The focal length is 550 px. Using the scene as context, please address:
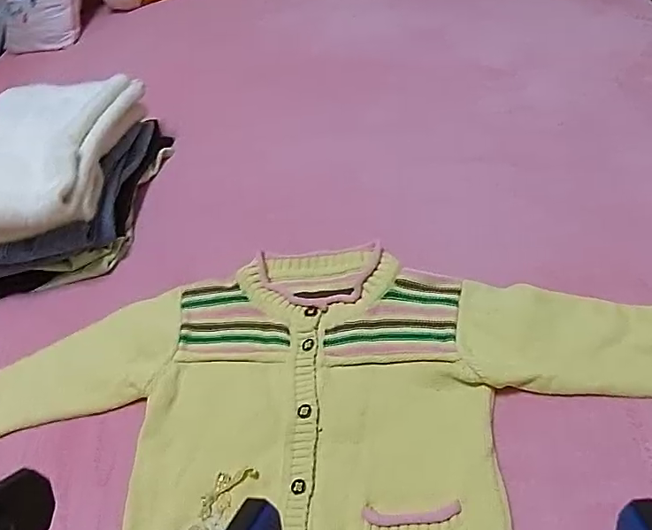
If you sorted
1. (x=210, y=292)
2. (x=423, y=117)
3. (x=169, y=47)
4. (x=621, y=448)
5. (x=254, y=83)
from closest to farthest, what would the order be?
1. (x=621, y=448)
2. (x=210, y=292)
3. (x=423, y=117)
4. (x=254, y=83)
5. (x=169, y=47)

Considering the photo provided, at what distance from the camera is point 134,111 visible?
65.4 centimetres

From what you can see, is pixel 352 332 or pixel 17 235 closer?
pixel 352 332

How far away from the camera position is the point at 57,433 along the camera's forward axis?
1.525 ft

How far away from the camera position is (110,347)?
50.6 centimetres

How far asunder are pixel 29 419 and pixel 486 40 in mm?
820

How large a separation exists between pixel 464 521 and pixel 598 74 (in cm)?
67.2

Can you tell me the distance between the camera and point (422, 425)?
0.40m

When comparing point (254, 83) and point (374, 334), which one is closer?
point (374, 334)

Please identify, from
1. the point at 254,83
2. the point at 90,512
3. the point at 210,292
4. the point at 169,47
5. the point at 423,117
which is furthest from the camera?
the point at 169,47

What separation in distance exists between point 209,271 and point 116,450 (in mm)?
203

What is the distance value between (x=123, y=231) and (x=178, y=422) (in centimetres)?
26.6

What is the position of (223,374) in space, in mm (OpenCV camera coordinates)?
(-91, 92, 463)

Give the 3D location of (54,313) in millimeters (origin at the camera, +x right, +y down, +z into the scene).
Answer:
(-315, 41, 569)

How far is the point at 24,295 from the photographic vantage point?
1.970ft

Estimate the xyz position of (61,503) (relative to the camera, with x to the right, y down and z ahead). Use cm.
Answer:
(-25.1, 19.6, 41.8)

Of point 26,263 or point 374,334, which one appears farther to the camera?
point 26,263

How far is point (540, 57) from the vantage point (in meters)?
0.76

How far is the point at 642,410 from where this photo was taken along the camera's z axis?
366 millimetres

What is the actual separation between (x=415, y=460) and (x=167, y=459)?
20.8 centimetres

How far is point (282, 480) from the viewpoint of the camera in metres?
0.39

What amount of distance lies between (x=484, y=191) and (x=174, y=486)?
42.1cm

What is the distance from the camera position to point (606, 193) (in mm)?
536
